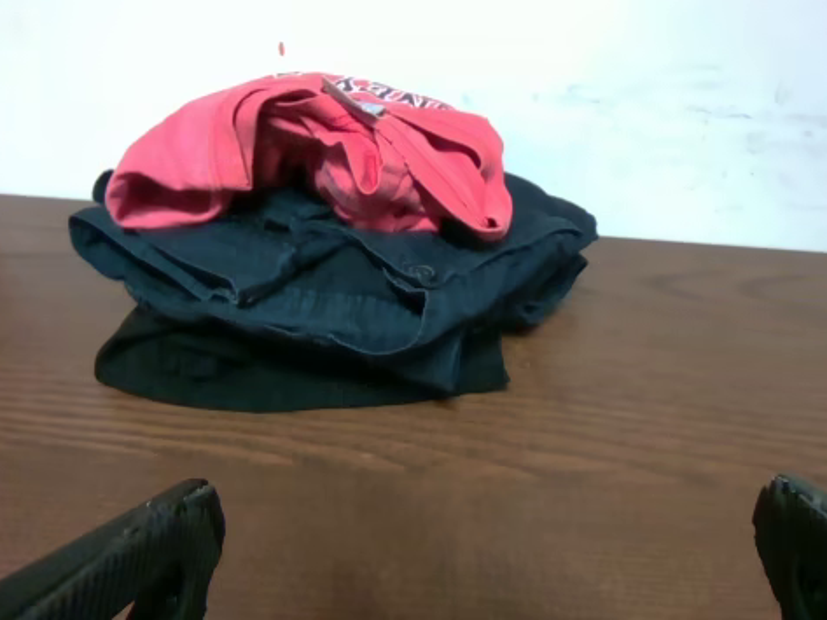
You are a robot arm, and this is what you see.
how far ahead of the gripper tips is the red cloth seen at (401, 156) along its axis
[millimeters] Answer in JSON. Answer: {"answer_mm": 251}
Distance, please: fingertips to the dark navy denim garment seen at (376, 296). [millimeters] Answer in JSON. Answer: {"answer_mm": 229}
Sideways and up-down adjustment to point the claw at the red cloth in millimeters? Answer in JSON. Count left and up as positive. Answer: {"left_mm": 51, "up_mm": 8}
